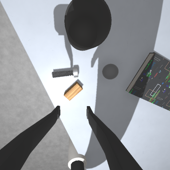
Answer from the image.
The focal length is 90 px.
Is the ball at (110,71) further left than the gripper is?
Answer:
no
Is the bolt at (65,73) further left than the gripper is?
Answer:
yes
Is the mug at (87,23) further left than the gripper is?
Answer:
no
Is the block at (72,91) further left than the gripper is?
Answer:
yes
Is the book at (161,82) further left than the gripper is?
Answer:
no
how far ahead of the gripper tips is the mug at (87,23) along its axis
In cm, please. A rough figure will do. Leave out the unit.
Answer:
12
